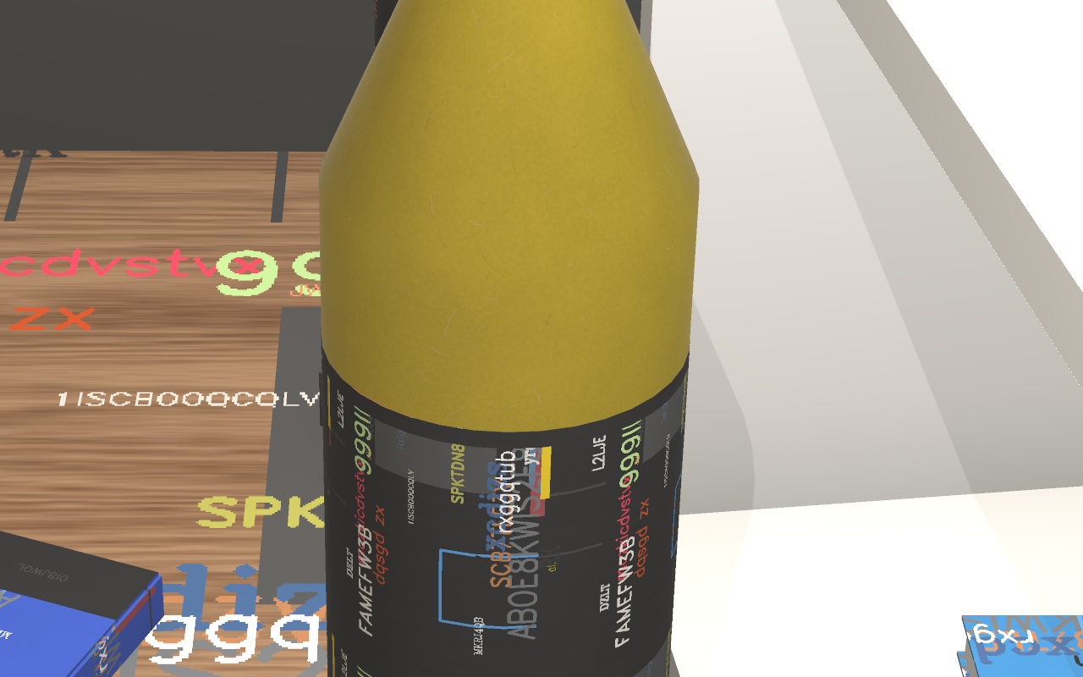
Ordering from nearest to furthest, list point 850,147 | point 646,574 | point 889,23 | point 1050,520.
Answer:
point 889,23 < point 646,574 < point 850,147 < point 1050,520

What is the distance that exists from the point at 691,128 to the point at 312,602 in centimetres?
16.6

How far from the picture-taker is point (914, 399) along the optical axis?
726 mm

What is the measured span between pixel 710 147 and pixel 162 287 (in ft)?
0.821

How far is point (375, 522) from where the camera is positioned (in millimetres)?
538

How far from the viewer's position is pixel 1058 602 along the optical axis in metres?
0.703

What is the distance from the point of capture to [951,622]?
0.695m

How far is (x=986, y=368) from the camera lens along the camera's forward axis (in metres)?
0.725

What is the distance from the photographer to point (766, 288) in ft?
2.298

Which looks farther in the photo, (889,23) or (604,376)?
(604,376)

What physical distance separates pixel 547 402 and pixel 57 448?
0.989ft

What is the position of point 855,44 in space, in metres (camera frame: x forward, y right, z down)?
(0.668, 0.079, -0.074)

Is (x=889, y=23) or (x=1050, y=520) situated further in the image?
(x=1050, y=520)

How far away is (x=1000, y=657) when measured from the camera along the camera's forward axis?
2.171 ft

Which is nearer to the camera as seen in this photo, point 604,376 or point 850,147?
point 604,376

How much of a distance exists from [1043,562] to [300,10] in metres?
0.500

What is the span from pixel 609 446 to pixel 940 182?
0.658 feet

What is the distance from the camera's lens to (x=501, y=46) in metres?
0.491

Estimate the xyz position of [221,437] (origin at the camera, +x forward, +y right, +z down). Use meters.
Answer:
(0.785, -0.095, 0.029)

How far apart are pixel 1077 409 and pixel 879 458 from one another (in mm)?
57

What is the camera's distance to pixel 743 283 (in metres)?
0.699

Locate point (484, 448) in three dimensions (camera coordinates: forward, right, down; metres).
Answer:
(0.517, -0.011, 0.022)

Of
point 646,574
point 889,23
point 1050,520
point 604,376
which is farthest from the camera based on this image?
point 1050,520
